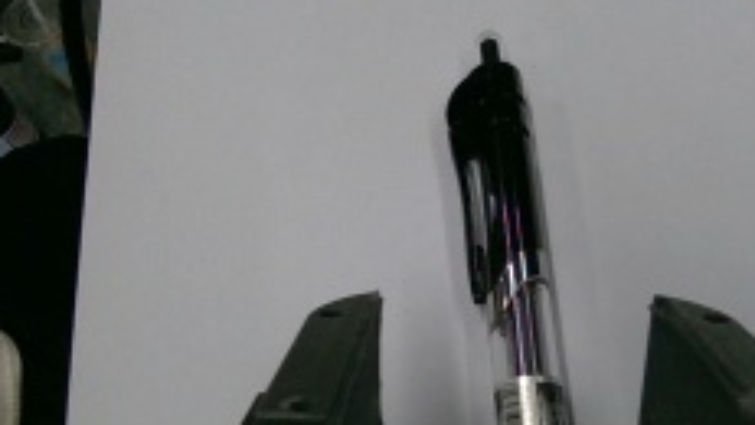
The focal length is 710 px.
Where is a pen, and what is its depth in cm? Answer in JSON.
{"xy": [485, 112], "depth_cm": 13.9}
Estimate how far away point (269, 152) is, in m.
0.154
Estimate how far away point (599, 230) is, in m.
0.139
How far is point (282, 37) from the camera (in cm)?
16.6
